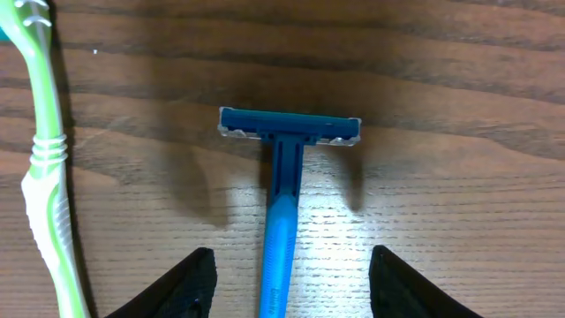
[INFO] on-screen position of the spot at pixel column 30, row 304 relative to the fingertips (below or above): below
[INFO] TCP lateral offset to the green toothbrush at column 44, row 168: left 0.075 m
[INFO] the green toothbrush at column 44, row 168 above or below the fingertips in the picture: above
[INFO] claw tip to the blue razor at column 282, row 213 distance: 0.019 m
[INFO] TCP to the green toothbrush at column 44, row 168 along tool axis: 0.009 m
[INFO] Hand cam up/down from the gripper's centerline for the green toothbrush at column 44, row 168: up
